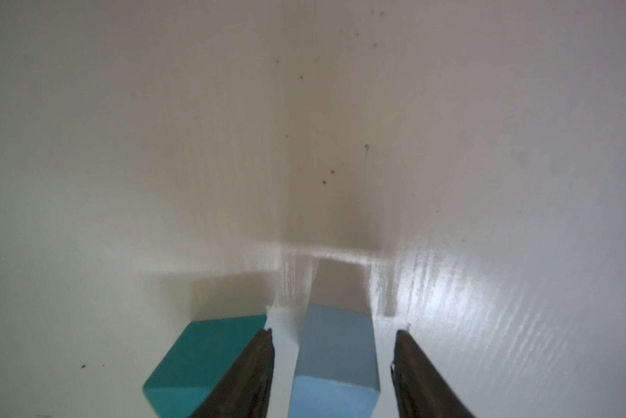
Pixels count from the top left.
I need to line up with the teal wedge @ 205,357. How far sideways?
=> Left by 5.2 centimeters.
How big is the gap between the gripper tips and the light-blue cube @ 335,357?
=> 1.3 centimeters.
